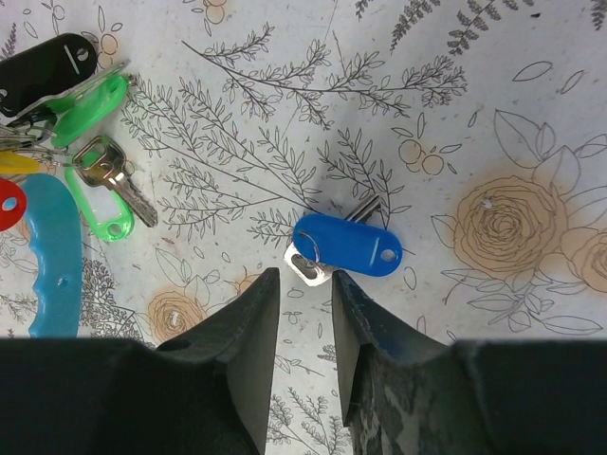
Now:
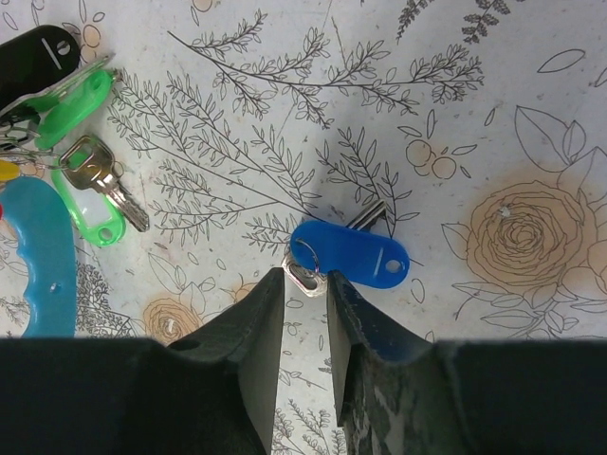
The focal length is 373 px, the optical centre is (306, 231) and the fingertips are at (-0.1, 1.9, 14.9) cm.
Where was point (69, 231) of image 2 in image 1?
[78, 228]
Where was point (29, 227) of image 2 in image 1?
[41, 222]
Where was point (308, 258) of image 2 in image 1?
[309, 249]
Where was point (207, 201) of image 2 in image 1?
[214, 197]
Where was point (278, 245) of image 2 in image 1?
[281, 237]
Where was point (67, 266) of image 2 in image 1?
[74, 262]
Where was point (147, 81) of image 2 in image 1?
[160, 86]
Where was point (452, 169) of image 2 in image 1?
[440, 165]
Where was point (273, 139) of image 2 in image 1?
[278, 139]
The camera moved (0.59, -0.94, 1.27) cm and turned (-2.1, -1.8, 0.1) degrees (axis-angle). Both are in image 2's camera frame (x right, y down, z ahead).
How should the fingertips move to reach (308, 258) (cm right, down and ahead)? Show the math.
Same point in image 1: (309, 249)
Lens distortion: small
With the camera's turn undone = (309, 249) rotated by (2.1, 1.8, -0.1) degrees = (321, 235)
Disparity in y = 235 - 258 = -23 px
Pixels from centre = 235 - 231 = 4 px
Depth = (focal length · move down - pixels from centre · move ahead) / disparity = (373 · (-0.94) - 4 · 1.27) / (-23) = (-350.62 - 5.08) / (-23) = -355.7 / (-23) = 15.5 cm
Right of the camera = (x - centre x) · depth / focal length = (308 - 306) · 15.5 / 373 = 0.1 cm
Down from the camera = (y - centre y) · depth / focal length = (258 - 231) · 15.5 / 373 = 1.1 cm
Offset = (right, down, depth) - fingertips = (0.1, 1.1, 15.5) - (-0.1, 1.9, 14.9) = (0.2, -0.8, 0.6) cm
Would closing now pinch that exact spot? maybe
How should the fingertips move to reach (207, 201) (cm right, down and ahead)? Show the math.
Same point in image 1: (214, 197)
Lens distortion: small
With the camera's turn undone = (214, 197) rotated by (2.1, 1.8, -0.1) degrees = (226, 184)
Disparity in x = 226 - 207 = 19 px
Pixels from centre = 226 - 306 = -80 px
Depth = (focal length · move right - pixels from centre · move ahead) / disparity = (373 · 0.59 - (-80) · 1.27) / 19 = (220.07 - (-101.6)) / 19 = 321.67 / 19 = 16.9 cm
Right of the camera = (x - centre x) · depth / focal length = (207 - 306) · 16.9 / 373 = -4.5 cm
Down from the camera = (y - centre y) · depth / focal length = (201 - 231) · 16.9 / 373 = -1.4 cm
Offset = (right, down, depth) - fingertips = (-4.5, -1.4, 16.9) - (-0.1, 1.9, 14.9) = (-4.4, -3.3, 2.0) cm
Would closing now pinch that exact spot? no
